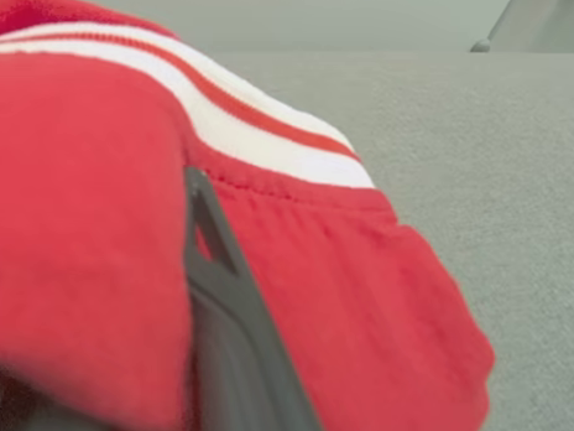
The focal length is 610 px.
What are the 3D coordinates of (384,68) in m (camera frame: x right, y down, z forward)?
(0.091, -0.142, 0.611)

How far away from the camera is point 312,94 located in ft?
1.700

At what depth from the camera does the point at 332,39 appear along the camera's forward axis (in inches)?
39.29

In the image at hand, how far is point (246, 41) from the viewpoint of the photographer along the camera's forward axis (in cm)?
90.1

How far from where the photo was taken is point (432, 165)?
1.608 feet

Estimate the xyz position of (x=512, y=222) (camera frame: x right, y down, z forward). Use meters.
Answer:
(0.153, 0.003, 0.468)

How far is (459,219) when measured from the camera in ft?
1.458

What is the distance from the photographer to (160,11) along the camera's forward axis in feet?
2.569

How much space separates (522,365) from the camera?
1.162 feet

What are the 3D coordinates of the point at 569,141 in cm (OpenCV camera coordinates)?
(24.9, -6.8, 61.2)

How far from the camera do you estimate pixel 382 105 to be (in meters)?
0.542

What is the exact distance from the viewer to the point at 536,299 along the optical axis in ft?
1.331
